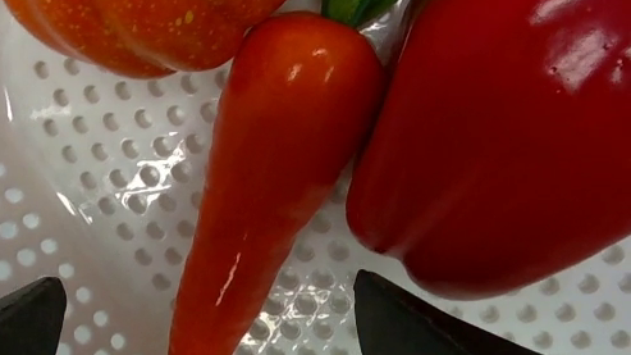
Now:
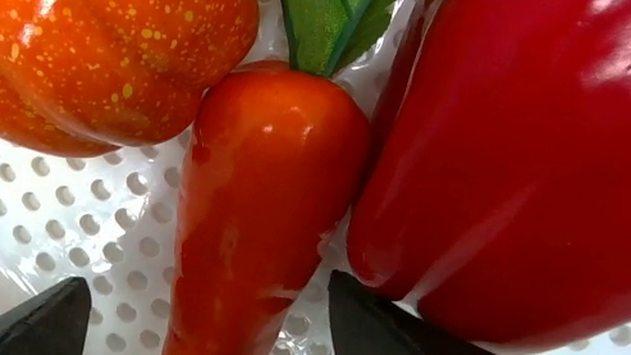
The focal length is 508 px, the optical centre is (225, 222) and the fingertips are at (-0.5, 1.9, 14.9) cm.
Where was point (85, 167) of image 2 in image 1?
[130, 97]
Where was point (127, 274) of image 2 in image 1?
[159, 197]
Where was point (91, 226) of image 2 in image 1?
[131, 151]
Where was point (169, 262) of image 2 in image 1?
[197, 187]
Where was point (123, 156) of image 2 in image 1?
[166, 89]
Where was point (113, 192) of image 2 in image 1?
[153, 122]
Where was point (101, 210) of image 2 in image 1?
[142, 137]
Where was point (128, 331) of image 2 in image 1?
[155, 247]
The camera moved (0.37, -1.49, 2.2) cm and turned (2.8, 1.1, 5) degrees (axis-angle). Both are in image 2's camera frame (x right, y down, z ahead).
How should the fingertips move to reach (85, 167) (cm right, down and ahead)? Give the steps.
In image 1: (130, 97)
Lens distortion: small
With the camera's turn undone = (130, 97) rotated by (-2.8, -1.1, -5) degrees = (112, 132)
Shift in y = 132 - 167 = -35 px
Pixels from centre = 132 - 222 = -90 px
Depth = (focal length * move down - pixels from centre * move ahead) / shift = (508 * (-1.49) - (-90) * 2.2) / (-35) = (-756.92 - (-198)) / (-35) = -558.92 / (-35) = 16.0 cm
Right of the camera = (x - centre x) * depth / focal length = (85 - 225) * 16.0 / 508 = -4.4 cm
Down from the camera = (y - centre y) * depth / focal length = (167 - 222) * 16.0 / 508 = -1.7 cm
Offset = (right, down, depth) - fingertips = (-4.4, -1.7, 16.0) - (-0.5, 1.9, 14.9) = (-3.9, -3.6, 1.1) cm
Between the fingers? no
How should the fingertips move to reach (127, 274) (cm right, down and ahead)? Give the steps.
In image 1: (159, 197)
Lens distortion: small
With the camera's turn undone = (159, 197) rotated by (-2.8, -1.1, -5) degrees = (148, 228)
Shift in y = 228 - 274 = -46 px
Pixels from centre = 228 - 222 = 6 px
Depth = (focal length * move down - pixels from centre * move ahead) / shift = (508 * (-1.49) - 6 * 2.2) / (-46) = (-756.92 - 13.2) / (-46) = -770.12 / (-46) = 16.7 cm
Right of the camera = (x - centre x) * depth / focal length = (127 - 225) * 16.7 / 508 = -3.2 cm
Down from the camera = (y - centre y) * depth / focal length = (274 - 222) * 16.7 / 508 = 1.7 cm
Offset = (right, down, depth) - fingertips = (-3.2, 1.7, 16.7) - (-0.5, 1.9, 14.9) = (-2.7, -0.2, 1.8) cm
Between the fingers? maybe
